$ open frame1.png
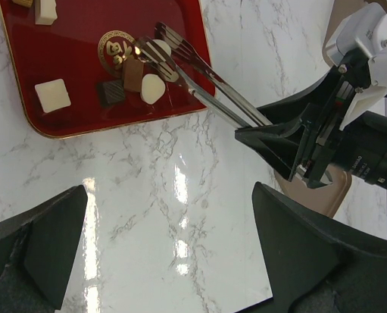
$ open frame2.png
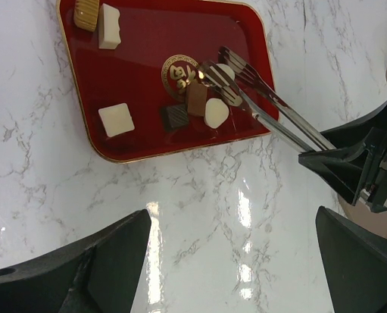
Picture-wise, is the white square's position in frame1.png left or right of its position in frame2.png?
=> left
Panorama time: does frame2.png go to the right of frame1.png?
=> no
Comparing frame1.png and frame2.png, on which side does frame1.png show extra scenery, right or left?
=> right
